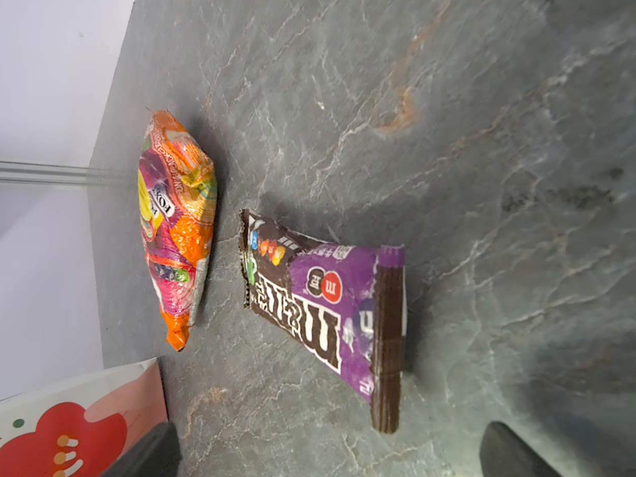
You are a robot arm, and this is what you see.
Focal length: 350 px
To drag the orange packet at 180,225 across to the purple packet at 326,305, does it go up or down in the image?

down

The orange packet at 180,225 right or left of gripper?

left

Find the purple packet at 326,305 in the image. Is the orange packet at 180,225 to the right or left of it?

left

Depth from the camera, the orange packet at 180,225 as reference: is the purple packet at 326,305 closer or farther?

closer

